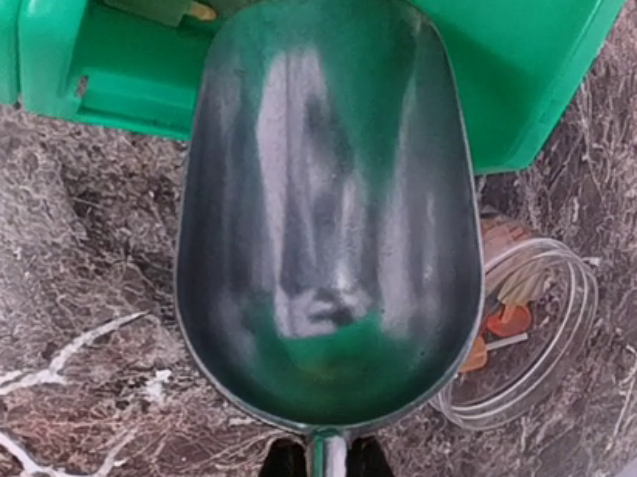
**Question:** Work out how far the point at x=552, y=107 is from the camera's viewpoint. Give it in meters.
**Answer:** 0.124 m

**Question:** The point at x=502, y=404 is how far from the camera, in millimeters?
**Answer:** 314 mm

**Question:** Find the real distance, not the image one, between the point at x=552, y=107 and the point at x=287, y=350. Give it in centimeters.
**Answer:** 8.9 cm

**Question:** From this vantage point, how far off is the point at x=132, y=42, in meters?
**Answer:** 0.128 m

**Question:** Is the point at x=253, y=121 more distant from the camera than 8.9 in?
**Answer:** no

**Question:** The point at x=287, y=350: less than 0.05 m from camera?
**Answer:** no

